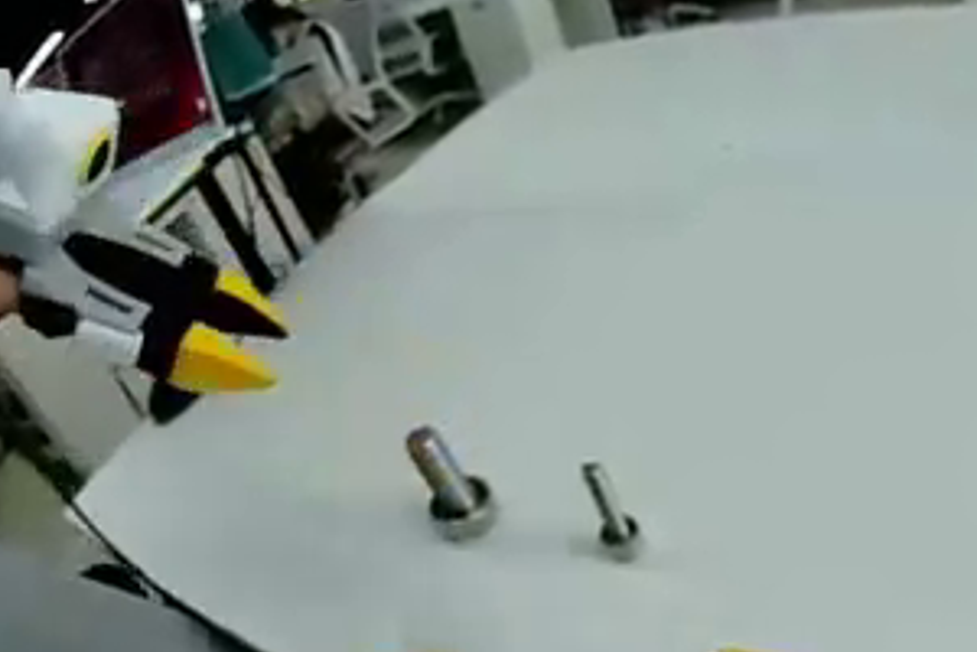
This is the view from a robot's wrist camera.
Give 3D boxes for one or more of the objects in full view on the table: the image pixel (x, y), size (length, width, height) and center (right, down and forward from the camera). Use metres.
metal bolt: [460, 503]; [0.033, 0.022, 0.054]; [-0.021, 0.089, 0.365] m

